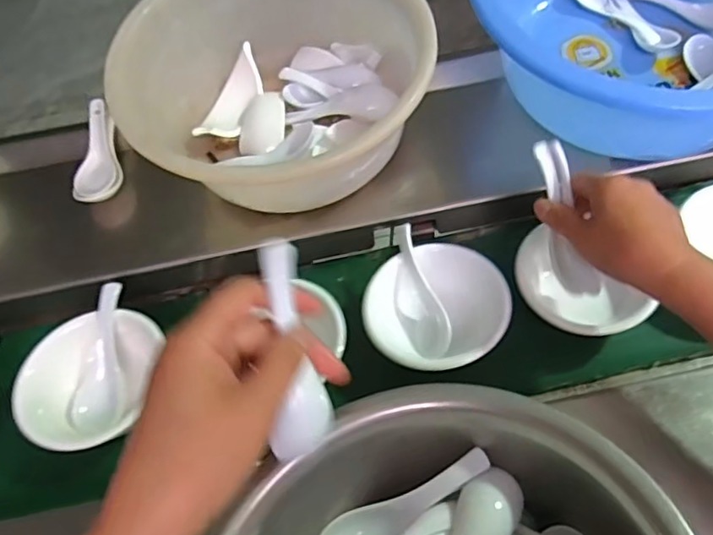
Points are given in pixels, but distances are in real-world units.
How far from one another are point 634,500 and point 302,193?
0.341 metres

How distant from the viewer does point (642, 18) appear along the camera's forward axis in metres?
0.588

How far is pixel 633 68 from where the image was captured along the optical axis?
0.577m

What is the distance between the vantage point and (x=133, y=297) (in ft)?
1.677

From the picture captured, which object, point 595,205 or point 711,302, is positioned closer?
point 711,302

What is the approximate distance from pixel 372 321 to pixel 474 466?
0.521 feet

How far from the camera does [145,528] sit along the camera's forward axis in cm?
23.1

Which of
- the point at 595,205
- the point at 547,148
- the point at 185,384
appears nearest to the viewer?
the point at 185,384

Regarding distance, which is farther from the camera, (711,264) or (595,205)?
(595,205)

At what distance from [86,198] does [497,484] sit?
444mm

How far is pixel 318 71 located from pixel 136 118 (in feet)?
0.616

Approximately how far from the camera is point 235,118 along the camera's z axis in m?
0.602

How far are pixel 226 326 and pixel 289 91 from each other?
14.52 inches

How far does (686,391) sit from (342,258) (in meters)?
0.311

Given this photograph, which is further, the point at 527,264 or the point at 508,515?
the point at 527,264

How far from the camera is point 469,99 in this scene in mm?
644

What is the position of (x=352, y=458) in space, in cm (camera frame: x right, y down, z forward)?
(-0.2, 12.6, 38.2)

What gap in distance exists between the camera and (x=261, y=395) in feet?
0.864

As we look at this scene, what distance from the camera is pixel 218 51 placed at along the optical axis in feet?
1.964

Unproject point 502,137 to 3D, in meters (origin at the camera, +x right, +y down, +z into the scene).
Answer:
(0.165, -0.146, 0.650)

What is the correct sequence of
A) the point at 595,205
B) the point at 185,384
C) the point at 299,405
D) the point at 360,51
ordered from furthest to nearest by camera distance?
the point at 360,51 → the point at 595,205 → the point at 299,405 → the point at 185,384

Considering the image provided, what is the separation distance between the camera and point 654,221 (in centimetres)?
36.3

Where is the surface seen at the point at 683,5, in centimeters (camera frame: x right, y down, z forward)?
(34.2, -27.4, 59.2)
